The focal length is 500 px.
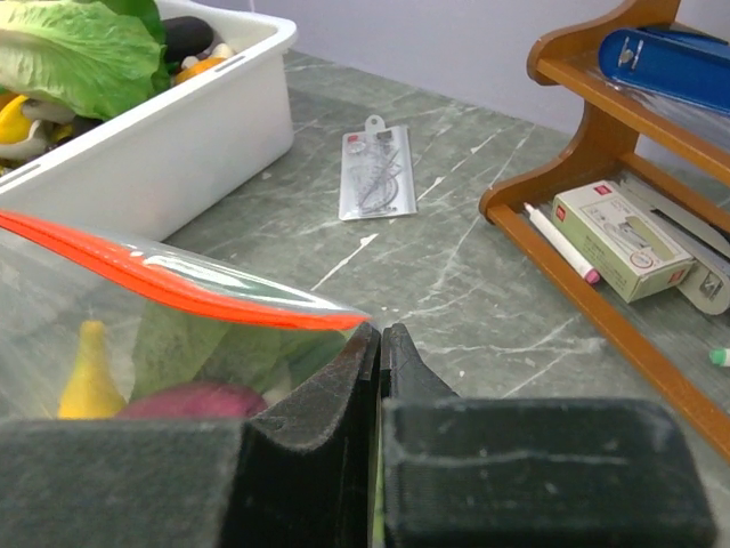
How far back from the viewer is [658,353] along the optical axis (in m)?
0.346

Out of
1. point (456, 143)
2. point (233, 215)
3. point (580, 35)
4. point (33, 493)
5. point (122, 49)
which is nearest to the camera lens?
point (33, 493)

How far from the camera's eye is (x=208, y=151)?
0.515 meters

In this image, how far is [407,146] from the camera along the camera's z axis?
60.8 cm

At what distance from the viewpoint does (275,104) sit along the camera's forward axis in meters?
0.562

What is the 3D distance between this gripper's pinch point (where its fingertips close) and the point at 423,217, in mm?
378

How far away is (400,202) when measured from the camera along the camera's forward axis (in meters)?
0.533

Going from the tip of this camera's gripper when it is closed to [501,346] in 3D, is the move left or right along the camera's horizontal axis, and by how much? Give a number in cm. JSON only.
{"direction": "right", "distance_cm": 10.5}

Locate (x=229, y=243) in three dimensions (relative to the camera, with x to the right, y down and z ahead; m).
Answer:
(-0.139, -0.031, 0.525)

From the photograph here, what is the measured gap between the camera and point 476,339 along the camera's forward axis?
402 millimetres

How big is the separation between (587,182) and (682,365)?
0.740 feet

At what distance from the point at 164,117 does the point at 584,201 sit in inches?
14.86

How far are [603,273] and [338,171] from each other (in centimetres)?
32.5

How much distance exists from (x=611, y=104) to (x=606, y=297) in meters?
0.156

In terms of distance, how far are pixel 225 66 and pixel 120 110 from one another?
0.357 feet

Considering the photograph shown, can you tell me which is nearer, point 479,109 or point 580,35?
point 580,35

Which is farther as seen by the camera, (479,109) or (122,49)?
(479,109)

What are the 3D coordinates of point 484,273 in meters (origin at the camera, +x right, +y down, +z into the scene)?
(0.111, -0.001, 0.452)

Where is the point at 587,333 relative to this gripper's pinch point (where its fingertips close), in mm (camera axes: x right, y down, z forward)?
(176, 31, 241)

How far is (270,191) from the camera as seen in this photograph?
0.581 meters

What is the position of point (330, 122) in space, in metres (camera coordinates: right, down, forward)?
(-0.046, -0.204, 0.671)

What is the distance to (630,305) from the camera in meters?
0.389

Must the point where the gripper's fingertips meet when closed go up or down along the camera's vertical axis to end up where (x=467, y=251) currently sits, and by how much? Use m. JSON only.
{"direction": "up", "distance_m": 0.039}

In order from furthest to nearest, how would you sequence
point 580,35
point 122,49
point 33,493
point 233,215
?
1. point 233,215
2. point 122,49
3. point 580,35
4. point 33,493

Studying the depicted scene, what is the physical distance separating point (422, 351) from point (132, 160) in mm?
301

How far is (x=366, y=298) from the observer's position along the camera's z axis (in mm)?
449

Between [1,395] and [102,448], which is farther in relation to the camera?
[1,395]
